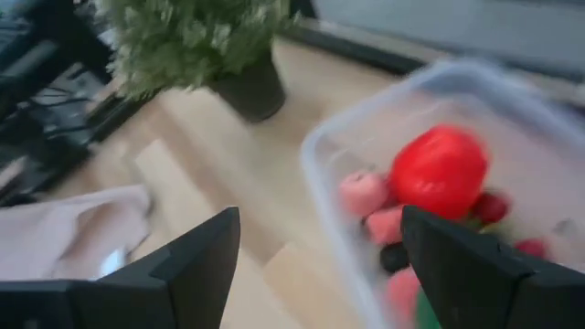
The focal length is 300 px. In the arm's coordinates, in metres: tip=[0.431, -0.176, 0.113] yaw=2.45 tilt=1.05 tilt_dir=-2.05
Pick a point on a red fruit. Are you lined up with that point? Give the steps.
Red fruit: pixel (440, 165)
Where the gripper would land if lowered vertically: (371, 296)
Error right in the image ≈ 0.053 m
Error up in the image ≈ 0.044 m
Image right, in the arm's axes = (cos(yaw), sin(yaw)) = (cos(2.45), sin(2.45)) = (-0.770, 0.638)
Image up, in the arm's axes = (-sin(yaw), cos(yaw)) = (-0.638, -0.770)
Move = error right · image right + error up · image up = 0.053 · (-0.770, 0.638) + 0.044 · (-0.638, -0.770) = (-0.069, 0.000) m
Goal = tip + move = (0.431, -0.176) + (-0.069, 0.000) = (0.362, -0.176) m
Distance to move = √((-0.069)² + 0.000²) = 0.069 m
Lined up (within 0.02 m)? 0.069 ≥ 0.02, so no
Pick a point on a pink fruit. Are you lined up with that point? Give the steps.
Pink fruit: pixel (382, 222)
Where the gripper would land if lowered vertically: (371, 296)
Error right in the image ≈ 0.018 m
Error up in the image ≈ 0.030 m
Image right, in the arm's axes = (cos(yaw), sin(yaw)) = (cos(2.45), sin(2.45)) = (-0.770, 0.638)
Image up, in the arm's axes = (-sin(yaw), cos(yaw)) = (-0.638, -0.770)
Move = error right · image right + error up · image up = 0.018 · (-0.770, 0.638) + 0.030 · (-0.638, -0.770) = (-0.033, -0.012) m
Goal = tip + move = (0.431, -0.176) + (-0.033, -0.012) = (0.398, -0.188) m
Distance to move = √((-0.033)² + (-0.012)²) = 0.035 m
Lined up (within 0.02 m)? 0.035 ≥ 0.02, so no
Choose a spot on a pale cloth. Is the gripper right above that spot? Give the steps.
Pale cloth: pixel (61, 234)
Where the gripper would land if lowered vertically: (371, 296)
Error right in the image ≈ -0.351 m
Error up in the image ≈ 0.093 m
Image right, in the arm's axes = (cos(yaw), sin(yaw)) = (cos(2.45), sin(2.45)) = (-0.770, 0.638)
Image up, in the arm's axes = (-sin(yaw), cos(yaw)) = (-0.638, -0.770)
Move = error right · image right + error up · image up = -0.351 · (-0.770, 0.638) + 0.093 · (-0.638, -0.770) = (0.211, -0.296) m
Goal = tip + move = (0.431, -0.176) + (0.211, -0.296) = (0.642, -0.472) m
Distance to move = √(0.211² + (-0.296)²) = 0.364 m
Lined up (within 0.02 m)? 0.364 ≥ 0.02, so no
